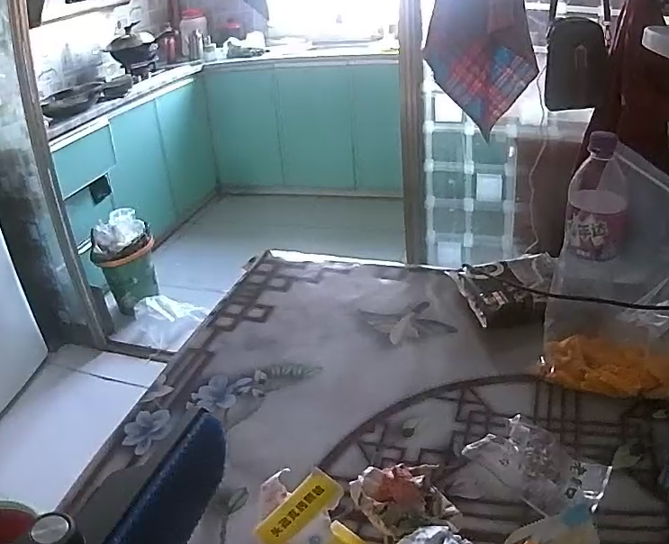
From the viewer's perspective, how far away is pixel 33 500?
4.487 feet

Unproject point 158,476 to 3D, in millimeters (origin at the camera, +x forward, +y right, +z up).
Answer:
(93, -33, -37)

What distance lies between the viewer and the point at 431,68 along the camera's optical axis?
1041mm

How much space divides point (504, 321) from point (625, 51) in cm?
58.7

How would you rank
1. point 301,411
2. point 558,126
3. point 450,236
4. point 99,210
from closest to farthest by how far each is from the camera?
point 301,411 < point 558,126 < point 450,236 < point 99,210

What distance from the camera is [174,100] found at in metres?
2.590

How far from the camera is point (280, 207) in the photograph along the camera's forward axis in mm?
2888

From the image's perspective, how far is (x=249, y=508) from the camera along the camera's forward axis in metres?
0.468

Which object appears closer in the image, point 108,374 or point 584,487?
point 584,487

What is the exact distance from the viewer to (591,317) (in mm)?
528

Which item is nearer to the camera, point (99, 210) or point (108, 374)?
point (108, 374)

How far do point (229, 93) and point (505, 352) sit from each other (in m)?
2.553

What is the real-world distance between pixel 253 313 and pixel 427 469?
13.47 inches

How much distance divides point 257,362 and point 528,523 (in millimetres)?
361

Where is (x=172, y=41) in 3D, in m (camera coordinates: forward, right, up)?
(2.824, -0.953, 1.253)

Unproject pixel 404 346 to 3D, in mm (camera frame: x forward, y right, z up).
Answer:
(644, 81, -87)

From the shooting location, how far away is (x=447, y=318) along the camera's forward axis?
0.681 m

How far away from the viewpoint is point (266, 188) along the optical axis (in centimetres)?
305.8

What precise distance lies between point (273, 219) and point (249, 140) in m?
0.492

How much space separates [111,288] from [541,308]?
185.9cm

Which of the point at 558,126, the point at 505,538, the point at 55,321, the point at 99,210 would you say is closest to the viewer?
the point at 505,538

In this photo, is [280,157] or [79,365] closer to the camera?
[79,365]

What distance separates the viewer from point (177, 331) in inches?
78.72
